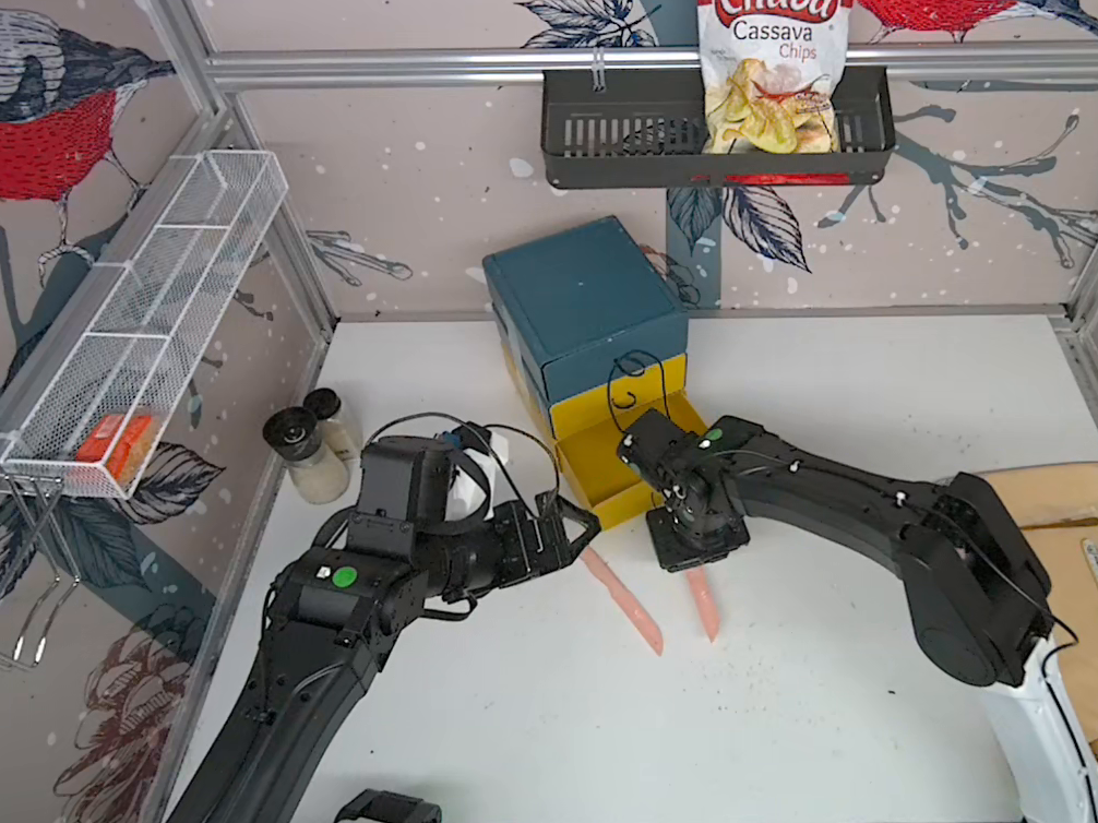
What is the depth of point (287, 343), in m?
1.193
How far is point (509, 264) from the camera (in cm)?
98.7
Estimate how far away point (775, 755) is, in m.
0.826
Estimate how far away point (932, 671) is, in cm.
59.0
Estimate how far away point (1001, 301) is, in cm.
128.2
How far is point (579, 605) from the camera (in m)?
0.929
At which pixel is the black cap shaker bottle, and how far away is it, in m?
(294, 432), 0.949 m
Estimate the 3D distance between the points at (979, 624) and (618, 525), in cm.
53.1
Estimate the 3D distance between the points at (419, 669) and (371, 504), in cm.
43.0
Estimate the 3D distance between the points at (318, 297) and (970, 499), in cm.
101.9
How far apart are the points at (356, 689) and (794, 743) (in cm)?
50.6
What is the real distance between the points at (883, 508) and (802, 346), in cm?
66.4
